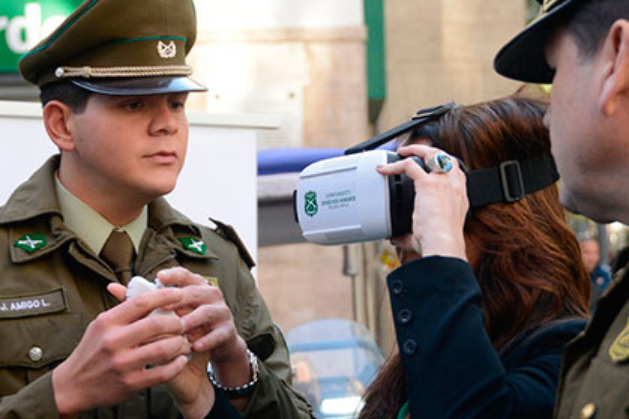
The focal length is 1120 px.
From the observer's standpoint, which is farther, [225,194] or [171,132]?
[225,194]

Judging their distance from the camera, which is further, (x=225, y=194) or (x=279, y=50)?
(x=279, y=50)

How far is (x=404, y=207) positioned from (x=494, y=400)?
429 mm

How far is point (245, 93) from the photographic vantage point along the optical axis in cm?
876

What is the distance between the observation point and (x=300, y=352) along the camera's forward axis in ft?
17.4

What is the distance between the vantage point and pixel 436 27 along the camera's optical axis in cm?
1222

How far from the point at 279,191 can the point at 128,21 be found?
3.16m

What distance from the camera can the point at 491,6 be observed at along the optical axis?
1182 centimetres

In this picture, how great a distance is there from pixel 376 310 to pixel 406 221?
7568 mm

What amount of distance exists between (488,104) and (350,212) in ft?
1.36

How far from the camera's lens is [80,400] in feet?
6.86

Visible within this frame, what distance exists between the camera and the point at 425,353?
1872 millimetres

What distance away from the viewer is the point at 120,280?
248 cm

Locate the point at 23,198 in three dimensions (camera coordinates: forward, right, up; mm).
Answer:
(2493, -639, 23)

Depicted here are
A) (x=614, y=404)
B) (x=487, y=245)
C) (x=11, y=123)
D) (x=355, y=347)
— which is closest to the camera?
(x=614, y=404)

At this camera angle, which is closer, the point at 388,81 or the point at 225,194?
the point at 225,194

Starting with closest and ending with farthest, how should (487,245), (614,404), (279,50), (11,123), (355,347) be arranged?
1. (614,404)
2. (487,245)
3. (11,123)
4. (355,347)
5. (279,50)

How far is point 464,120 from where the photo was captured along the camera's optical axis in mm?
2253

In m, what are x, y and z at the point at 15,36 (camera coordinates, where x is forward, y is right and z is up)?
(8.24, -2.17, 1.25)

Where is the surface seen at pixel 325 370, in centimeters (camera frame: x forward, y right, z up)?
(516, 5, -74)

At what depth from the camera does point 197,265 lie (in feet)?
8.58

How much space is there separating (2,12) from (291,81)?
221 centimetres

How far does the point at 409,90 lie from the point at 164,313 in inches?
412
